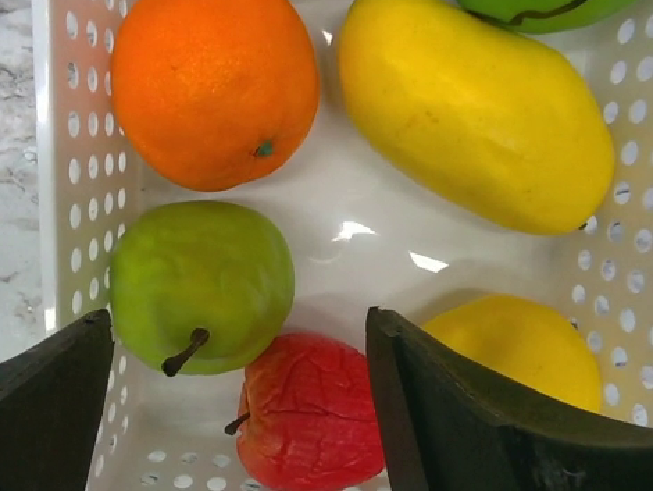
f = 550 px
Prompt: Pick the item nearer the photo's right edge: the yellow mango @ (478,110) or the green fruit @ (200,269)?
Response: the yellow mango

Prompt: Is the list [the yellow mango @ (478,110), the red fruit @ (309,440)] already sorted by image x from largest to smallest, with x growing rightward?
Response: yes

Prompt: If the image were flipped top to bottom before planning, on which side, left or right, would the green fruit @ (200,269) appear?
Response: left

